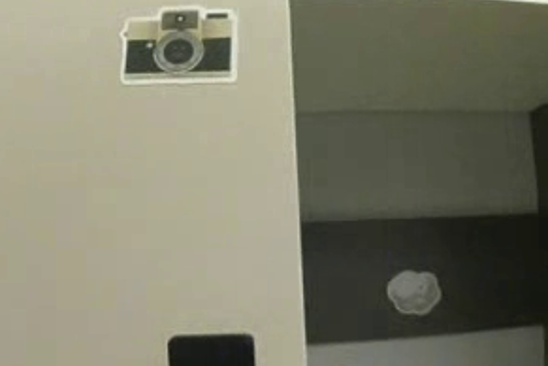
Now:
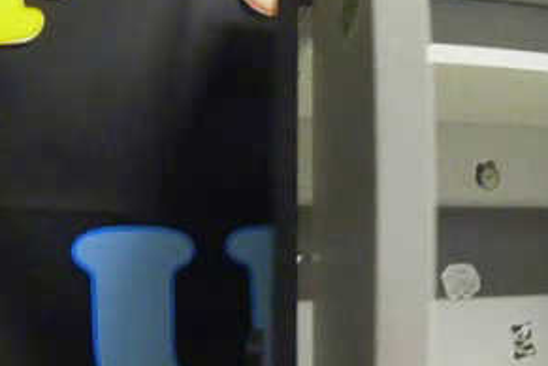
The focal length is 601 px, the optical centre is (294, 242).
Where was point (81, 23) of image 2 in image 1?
out of view
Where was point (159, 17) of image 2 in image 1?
out of view
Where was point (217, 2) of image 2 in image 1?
out of view
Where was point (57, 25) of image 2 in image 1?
out of view
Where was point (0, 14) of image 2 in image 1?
out of view
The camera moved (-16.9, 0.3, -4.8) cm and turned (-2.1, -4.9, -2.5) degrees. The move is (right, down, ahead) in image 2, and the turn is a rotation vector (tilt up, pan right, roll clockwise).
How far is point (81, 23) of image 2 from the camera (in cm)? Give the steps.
In image 1: out of view, so can't triangulate
Depth by eye ≈ 49.2 cm
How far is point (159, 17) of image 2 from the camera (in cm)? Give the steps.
In image 1: out of view, so can't triangulate
Depth by eye ≈ 50.2 cm
